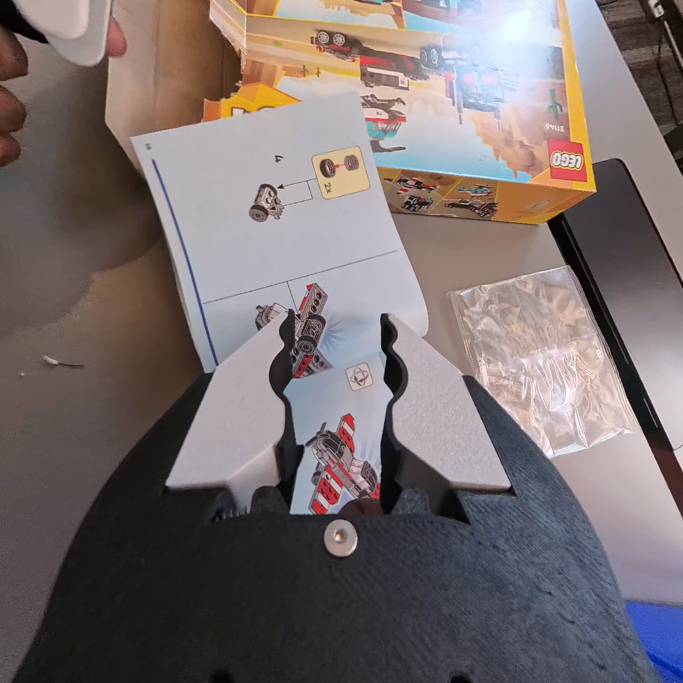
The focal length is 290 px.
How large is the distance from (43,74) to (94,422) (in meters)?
0.23

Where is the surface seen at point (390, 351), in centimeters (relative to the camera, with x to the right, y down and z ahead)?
(1.8, 0.4, 10.6)

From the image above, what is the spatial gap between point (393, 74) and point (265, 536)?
0.815 ft

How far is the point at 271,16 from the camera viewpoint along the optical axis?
0.17 metres

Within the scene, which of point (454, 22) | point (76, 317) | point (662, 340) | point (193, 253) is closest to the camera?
point (193, 253)

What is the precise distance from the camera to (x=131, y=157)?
0.17m

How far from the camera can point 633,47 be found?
1488mm

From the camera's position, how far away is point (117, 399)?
171 mm

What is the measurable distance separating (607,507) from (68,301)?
39.9cm

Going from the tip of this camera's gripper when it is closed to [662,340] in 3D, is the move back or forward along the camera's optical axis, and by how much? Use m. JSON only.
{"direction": "forward", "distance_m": 0.098}

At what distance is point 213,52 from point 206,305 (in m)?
0.20

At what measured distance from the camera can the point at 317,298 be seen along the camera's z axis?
0.16 metres

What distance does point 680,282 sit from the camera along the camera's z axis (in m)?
0.27

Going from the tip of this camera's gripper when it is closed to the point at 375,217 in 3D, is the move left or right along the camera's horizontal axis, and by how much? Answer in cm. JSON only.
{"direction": "right", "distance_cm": 2.1}

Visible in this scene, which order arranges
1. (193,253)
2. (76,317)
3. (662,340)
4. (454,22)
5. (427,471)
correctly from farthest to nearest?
(662,340) > (454,22) > (76,317) > (193,253) > (427,471)

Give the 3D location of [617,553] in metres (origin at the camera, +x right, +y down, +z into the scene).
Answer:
(0.206, 0.158, 0.213)

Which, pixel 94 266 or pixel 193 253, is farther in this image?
pixel 94 266

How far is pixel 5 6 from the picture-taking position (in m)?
0.12

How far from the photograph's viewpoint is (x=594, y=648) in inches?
1.61

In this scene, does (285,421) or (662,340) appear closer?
(285,421)

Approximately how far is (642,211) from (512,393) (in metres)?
0.23

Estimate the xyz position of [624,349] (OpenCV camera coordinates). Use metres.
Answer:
(0.240, 0.007, 0.243)

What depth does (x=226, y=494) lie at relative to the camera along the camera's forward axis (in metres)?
0.06

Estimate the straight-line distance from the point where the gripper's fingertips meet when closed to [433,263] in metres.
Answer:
0.11

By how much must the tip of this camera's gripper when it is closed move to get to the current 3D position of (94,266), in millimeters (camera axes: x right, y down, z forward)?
(-152, -32, 26)

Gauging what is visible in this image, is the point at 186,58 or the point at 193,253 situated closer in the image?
the point at 193,253

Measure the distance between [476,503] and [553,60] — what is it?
1.022 ft
